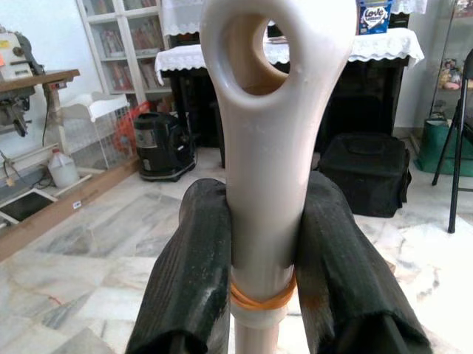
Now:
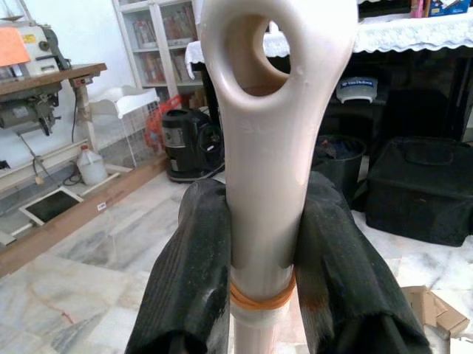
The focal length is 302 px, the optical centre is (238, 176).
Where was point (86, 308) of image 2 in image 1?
[72, 291]
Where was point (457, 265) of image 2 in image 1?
[389, 231]
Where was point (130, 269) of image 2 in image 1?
[112, 256]
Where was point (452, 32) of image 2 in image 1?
[376, 47]
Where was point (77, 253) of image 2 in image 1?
[56, 246]
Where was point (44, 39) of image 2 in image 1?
[18, 45]
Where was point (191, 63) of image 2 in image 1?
[161, 71]
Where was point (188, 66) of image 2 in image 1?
[158, 73]
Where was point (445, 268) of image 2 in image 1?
[380, 233]
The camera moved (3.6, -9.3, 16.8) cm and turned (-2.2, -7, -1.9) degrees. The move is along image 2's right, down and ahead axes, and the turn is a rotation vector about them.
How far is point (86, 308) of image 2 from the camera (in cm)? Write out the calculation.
Same point in image 1: (72, 291)
Lens distortion: small
With the camera's turn undone = (72, 291) rotated by (2.2, 7, 1.9) degrees = (116, 267)
Parallax in y = 267 - 308 = -41 px
Pixels from centre = 267 - 176 = 91 px
Depth = (focal length × move down - pixels from centre × move ahead) / parallax = (302 × (-9.3) - 91 × 16.8) / (-41) = (-2808.6 - 1528.8) / (-41) = -4337.4 / (-41) = 105.8 cm
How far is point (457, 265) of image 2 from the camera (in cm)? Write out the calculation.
Same point in image 1: (389, 231)
Lens distortion: small
With the camera's turn undone = (389, 231) rotated by (2.2, 7, 1.9) degrees = (435, 229)
Parallax in y = 229 - 265 = -36 px
Pixels from centre = 229 - 176 = 53 px
Depth = (focal length × move down - pixels from centre × move ahead) / parallax = (302 × (-9.3) - 53 × 16.8) / (-36) = (-2808.6 - 890.4) / (-36) = -3699 / (-36) = 102.8 cm
